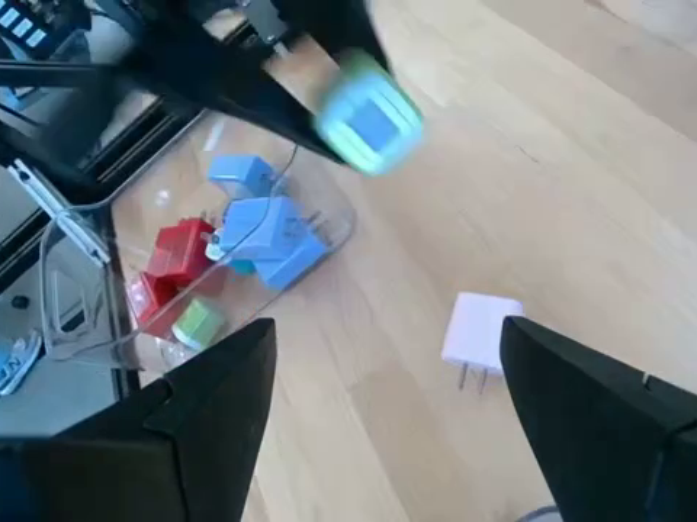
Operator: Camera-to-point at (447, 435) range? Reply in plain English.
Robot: The depth is 296 millimetres.
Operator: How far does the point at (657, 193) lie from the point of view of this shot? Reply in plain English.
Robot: It's roughly 295 millimetres from the lens.
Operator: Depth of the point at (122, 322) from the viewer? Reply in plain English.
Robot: Maybe 499 millimetres.
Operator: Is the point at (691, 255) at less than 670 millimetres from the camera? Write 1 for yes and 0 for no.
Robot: 1
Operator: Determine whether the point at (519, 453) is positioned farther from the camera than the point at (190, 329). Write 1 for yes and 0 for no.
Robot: 0
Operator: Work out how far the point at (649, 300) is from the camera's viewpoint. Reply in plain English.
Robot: I'd estimate 272 millimetres.
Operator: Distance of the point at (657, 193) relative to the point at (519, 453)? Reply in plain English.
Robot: About 183 millimetres apart.
